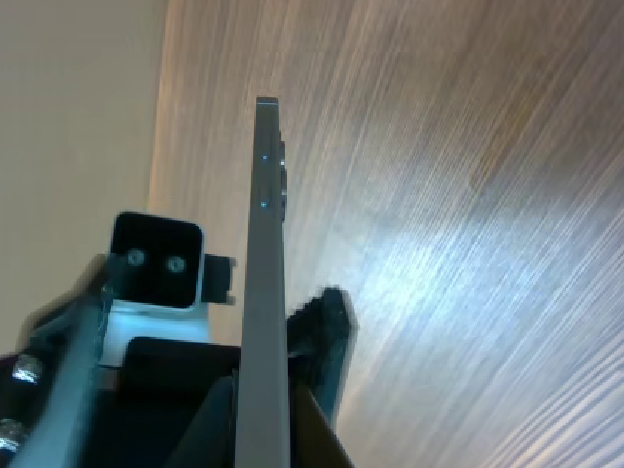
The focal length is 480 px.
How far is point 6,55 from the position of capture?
41.4 centimetres

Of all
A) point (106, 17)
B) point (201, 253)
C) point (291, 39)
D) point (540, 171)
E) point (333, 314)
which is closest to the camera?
point (333, 314)

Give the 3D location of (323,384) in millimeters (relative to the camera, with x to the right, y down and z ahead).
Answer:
(3, 42, 138)

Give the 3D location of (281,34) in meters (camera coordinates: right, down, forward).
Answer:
(-0.028, -0.183, 0.439)

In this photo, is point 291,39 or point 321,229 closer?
point 291,39

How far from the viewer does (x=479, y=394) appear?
43.0 cm

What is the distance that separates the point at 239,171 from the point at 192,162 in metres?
0.08

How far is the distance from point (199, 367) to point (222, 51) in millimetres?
394

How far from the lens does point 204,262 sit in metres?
0.23

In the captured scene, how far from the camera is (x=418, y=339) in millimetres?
451

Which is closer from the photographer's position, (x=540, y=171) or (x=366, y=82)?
(x=540, y=171)

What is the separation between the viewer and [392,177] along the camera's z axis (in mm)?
415

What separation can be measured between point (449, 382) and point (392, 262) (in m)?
0.12

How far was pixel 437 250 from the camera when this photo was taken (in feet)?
1.35

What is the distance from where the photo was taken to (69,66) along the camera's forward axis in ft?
1.53

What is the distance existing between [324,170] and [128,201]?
0.32 m

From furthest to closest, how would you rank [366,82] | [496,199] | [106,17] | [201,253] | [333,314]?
[106,17]
[366,82]
[496,199]
[201,253]
[333,314]

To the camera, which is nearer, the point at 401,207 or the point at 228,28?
the point at 401,207

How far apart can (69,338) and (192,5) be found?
44.8cm

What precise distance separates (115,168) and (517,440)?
1.701 ft

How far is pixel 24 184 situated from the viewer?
499mm

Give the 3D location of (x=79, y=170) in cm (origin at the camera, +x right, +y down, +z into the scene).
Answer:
(-27.7, -7.6, 54.7)

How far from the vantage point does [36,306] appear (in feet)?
2.00
